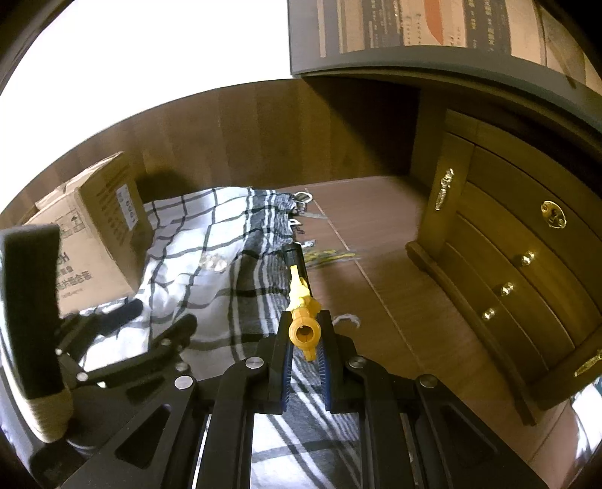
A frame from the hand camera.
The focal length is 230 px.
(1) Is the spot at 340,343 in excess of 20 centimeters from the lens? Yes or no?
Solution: No
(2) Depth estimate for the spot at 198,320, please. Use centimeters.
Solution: 20.5
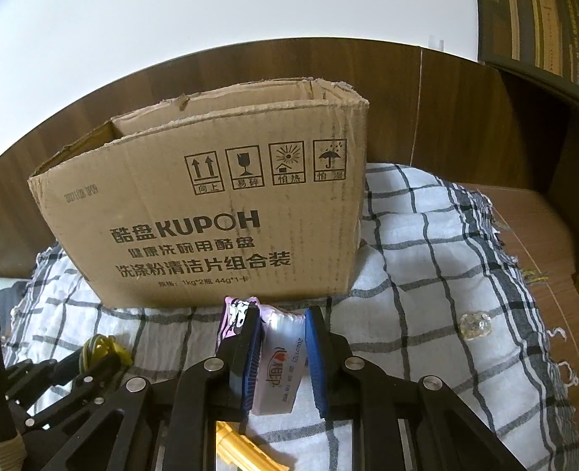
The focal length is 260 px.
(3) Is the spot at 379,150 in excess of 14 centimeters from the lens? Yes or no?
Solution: Yes
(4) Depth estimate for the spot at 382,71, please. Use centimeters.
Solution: 26.5
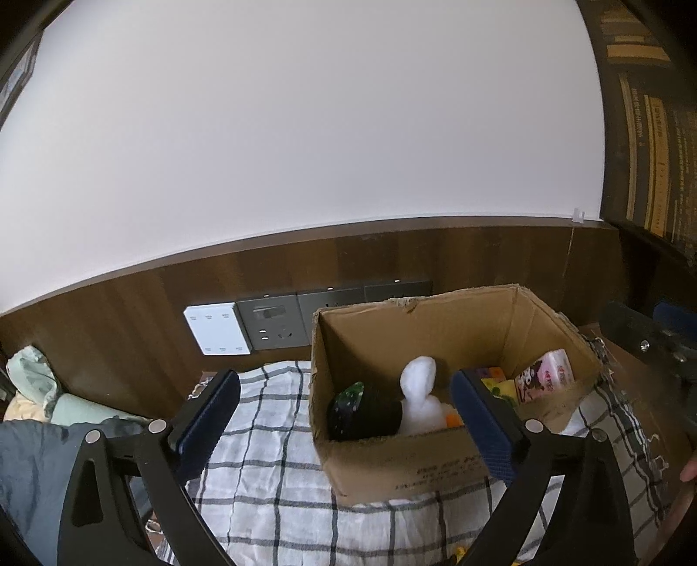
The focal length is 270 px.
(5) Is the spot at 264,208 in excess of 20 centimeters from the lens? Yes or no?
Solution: Yes
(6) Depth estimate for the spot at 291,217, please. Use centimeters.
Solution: 32.8
